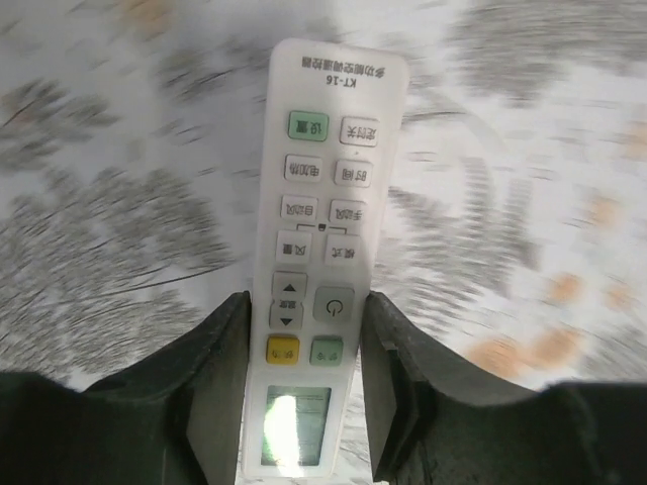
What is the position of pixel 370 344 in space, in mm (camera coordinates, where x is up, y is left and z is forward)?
(-30, -14, 127)

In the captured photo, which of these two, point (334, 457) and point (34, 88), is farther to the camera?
point (334, 457)

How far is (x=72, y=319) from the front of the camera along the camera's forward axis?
0.561ft

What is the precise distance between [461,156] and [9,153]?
0.164 m

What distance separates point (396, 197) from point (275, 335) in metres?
0.080

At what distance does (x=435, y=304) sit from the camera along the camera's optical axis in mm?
208

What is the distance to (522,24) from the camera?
0.528 feet

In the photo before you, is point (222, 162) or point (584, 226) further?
point (584, 226)

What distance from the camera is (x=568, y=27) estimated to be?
6.50 inches

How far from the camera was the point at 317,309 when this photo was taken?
13.1 cm

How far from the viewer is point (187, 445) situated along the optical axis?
0.234 ft

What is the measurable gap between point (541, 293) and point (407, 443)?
0.535 feet

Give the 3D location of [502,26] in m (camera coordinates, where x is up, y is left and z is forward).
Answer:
(0.079, -0.066, 0.159)

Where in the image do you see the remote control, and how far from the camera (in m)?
(329, 182), 0.117 m

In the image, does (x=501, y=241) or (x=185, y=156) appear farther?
(x=501, y=241)

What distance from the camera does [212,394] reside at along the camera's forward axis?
3.53 inches

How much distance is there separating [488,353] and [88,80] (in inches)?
8.57

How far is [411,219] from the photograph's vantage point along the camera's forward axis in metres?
0.186
